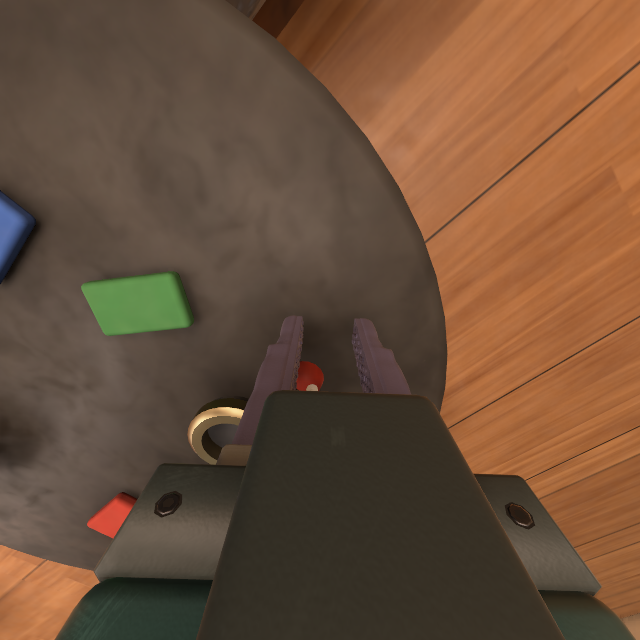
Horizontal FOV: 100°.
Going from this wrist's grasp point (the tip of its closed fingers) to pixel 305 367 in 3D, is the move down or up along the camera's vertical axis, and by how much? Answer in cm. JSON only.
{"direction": "down", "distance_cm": 2.1}

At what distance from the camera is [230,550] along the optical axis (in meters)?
0.027

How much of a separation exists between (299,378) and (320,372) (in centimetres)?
1.4

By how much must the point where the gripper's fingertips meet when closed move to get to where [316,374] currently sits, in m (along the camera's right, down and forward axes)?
(-0.007, 0.025, -0.015)

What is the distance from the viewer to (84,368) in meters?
0.205

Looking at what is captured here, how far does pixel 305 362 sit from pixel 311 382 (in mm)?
12

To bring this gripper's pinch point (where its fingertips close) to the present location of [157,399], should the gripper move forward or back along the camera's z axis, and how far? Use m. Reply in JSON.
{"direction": "forward", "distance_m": 0.049}

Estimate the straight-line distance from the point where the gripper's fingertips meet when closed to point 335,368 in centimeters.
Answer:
4.7

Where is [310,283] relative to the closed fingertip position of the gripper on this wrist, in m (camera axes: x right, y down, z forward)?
(-0.011, -0.030, 0.008)

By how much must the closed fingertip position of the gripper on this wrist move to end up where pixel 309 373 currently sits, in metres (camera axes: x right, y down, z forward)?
(-0.011, 0.024, -0.018)

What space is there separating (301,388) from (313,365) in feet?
0.048

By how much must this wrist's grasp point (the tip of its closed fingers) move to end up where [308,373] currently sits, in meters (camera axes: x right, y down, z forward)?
(-0.011, 0.024, -0.018)

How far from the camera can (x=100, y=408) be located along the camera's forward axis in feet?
0.727

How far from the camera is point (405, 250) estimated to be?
0.167m

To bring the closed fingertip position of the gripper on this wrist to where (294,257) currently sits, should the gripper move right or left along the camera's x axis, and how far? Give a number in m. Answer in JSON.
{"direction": "left", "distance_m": 0.021}

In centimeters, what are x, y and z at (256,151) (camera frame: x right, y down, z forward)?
(-3.5, -9.2, 14.6)

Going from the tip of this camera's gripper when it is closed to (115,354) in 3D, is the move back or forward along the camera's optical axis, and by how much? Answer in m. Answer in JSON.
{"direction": "forward", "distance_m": 0.031}

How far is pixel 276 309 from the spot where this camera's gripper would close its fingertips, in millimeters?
40

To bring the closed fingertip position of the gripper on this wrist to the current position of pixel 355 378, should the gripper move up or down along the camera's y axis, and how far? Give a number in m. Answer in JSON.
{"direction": "down", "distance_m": 0.039}

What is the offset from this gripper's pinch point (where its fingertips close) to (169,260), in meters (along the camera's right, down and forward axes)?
(-0.101, -0.044, 0.002)
